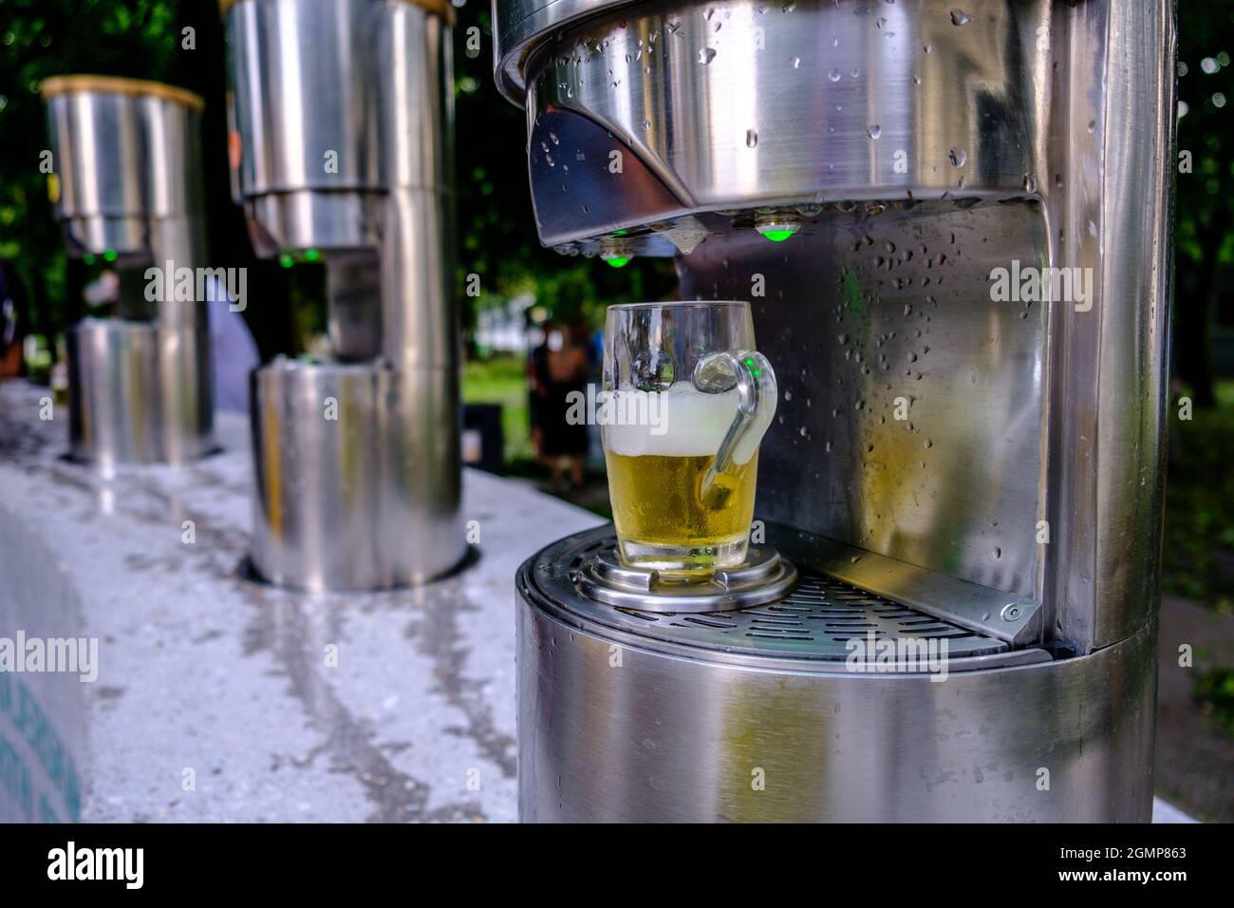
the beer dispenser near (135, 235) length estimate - 0.659 metres
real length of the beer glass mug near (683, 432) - 0.133 metres
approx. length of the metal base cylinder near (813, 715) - 0.281 metres
